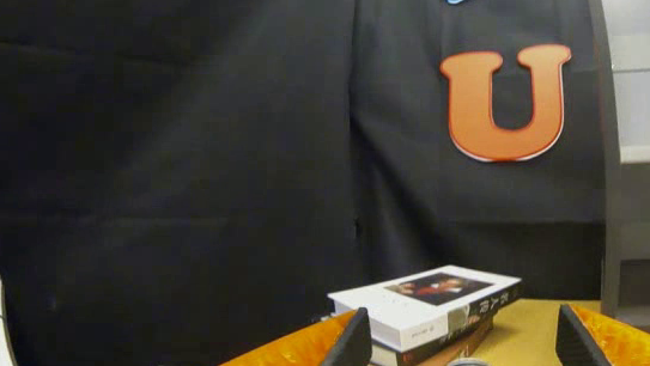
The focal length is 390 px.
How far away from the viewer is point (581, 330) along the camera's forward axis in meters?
0.10

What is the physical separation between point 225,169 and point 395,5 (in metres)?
0.64

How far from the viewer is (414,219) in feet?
2.96

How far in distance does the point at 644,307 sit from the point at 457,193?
1.820 feet

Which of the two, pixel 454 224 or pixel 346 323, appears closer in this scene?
pixel 346 323

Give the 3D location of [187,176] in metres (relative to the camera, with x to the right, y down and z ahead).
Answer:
(-0.309, -0.008, 0.812)

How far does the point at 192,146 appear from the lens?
812 millimetres

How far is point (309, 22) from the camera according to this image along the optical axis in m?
0.89

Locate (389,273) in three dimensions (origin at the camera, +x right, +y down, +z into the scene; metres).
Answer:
(0.152, 0.262, 0.949)

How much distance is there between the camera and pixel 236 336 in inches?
33.65

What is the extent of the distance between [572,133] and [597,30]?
446mm

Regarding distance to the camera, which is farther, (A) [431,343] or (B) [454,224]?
(B) [454,224]

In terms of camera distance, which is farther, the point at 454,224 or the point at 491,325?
the point at 454,224

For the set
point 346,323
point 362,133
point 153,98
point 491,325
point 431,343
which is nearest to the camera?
point 346,323

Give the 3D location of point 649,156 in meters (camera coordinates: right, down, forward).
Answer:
(0.276, -0.020, 0.243)

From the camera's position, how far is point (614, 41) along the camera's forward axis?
45.0 centimetres

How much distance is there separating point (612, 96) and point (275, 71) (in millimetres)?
736

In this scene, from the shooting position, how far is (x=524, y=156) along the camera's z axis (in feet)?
2.35

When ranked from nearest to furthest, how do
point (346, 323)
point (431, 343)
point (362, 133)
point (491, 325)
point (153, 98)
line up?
point (346, 323)
point (431, 343)
point (491, 325)
point (153, 98)
point (362, 133)

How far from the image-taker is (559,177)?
0.66 meters

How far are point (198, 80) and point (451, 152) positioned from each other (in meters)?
0.61

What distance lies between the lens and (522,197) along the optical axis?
71.6 centimetres

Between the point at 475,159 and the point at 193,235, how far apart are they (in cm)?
65.9
